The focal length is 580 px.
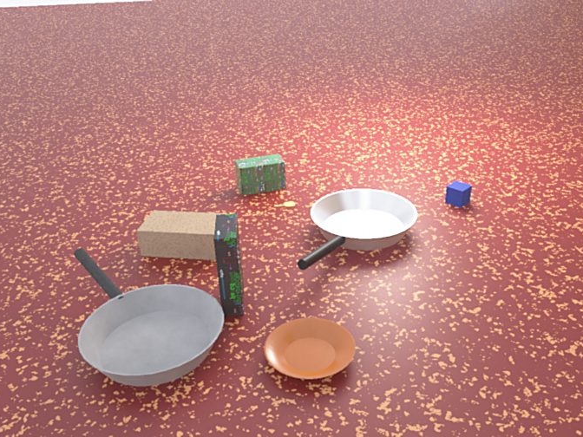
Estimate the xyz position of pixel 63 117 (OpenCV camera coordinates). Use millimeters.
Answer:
(-852, -378, 2165)

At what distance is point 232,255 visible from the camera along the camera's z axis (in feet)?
3.265

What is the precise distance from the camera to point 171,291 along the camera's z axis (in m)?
1.076

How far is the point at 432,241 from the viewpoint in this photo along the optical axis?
1.269 meters

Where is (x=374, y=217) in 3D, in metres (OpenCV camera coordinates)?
(0.198, -0.003, 1.370)

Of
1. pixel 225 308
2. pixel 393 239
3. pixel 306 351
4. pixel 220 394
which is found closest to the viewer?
pixel 220 394

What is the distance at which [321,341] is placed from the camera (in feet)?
3.223

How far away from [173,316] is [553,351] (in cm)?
66.2

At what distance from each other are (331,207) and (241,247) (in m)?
0.254

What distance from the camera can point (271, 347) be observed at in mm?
955

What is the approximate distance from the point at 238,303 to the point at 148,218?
0.353 meters

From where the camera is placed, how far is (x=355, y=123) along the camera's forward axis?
198.8 centimetres

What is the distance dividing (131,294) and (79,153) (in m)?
0.914

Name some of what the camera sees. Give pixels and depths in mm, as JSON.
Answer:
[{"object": "plate", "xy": [310, 348], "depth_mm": 968}, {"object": "pan", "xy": [359, 221], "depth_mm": 1354}, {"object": "box", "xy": [178, 235], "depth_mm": 1218}]

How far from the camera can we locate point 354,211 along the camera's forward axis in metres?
1.398

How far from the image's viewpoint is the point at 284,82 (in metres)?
2.496

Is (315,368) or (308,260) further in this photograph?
(308,260)

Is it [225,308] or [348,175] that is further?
[348,175]
